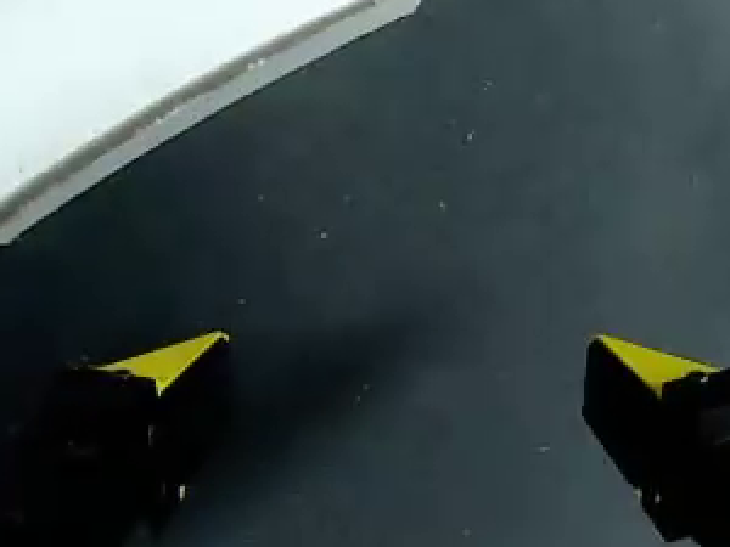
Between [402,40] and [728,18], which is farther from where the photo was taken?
[728,18]

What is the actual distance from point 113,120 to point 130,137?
0.017 m

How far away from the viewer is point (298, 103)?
18.7 centimetres

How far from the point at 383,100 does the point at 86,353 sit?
151mm

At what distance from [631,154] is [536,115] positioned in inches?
2.35

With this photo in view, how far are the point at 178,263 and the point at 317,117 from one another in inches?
2.98

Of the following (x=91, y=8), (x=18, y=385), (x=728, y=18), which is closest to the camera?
(x=91, y=8)

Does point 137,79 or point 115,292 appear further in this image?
point 115,292

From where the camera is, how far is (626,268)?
0.734 feet

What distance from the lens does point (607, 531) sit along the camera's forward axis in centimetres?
21.8

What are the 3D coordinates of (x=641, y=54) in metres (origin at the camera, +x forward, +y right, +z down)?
(0.233, 0.152, -0.115)

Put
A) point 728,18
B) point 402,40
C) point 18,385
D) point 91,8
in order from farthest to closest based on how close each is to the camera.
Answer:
point 728,18, point 402,40, point 18,385, point 91,8

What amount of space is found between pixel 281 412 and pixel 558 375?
117 mm

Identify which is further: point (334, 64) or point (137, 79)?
point (334, 64)

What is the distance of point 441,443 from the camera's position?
198 mm

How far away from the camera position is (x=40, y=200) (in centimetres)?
14.1

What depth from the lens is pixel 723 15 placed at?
10.21 inches

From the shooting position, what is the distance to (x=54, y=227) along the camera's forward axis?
0.164 m

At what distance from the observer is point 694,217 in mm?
238

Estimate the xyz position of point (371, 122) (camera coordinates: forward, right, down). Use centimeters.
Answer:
(19.4, 0.2, -5.9)

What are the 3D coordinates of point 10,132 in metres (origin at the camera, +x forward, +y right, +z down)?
(0.119, -0.103, -0.034)

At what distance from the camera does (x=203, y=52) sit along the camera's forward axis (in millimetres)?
134

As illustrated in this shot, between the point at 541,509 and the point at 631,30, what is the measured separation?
9.97 inches
